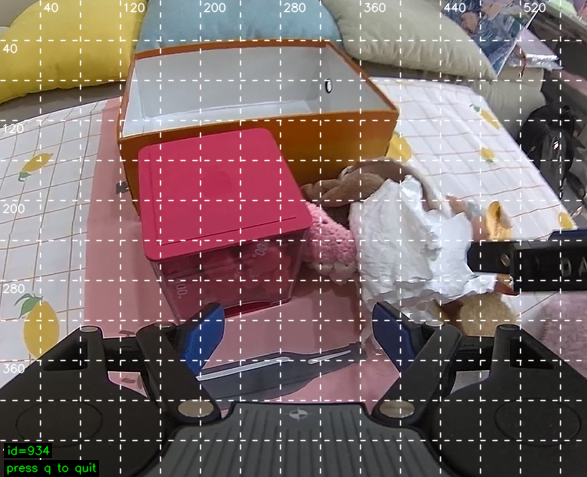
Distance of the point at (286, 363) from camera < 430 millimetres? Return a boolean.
True

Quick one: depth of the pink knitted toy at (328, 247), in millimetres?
The pink knitted toy at (328, 247) has a depth from the camera of 274 millimetres.

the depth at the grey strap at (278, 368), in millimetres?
Judging by eye, the grey strap at (278, 368) is 280 millimetres from the camera.

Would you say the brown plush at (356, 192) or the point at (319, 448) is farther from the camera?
Of the brown plush at (356, 192) and the point at (319, 448), the one sitting further away is the brown plush at (356, 192).

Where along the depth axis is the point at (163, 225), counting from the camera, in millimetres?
From the lens, the point at (163, 225) is about 216 millimetres away.

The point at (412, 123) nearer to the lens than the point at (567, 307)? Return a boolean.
False

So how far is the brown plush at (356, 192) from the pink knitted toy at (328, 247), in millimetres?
distance from the brown plush at (356, 192) to the pink knitted toy at (328, 247) is roughly 60 millimetres

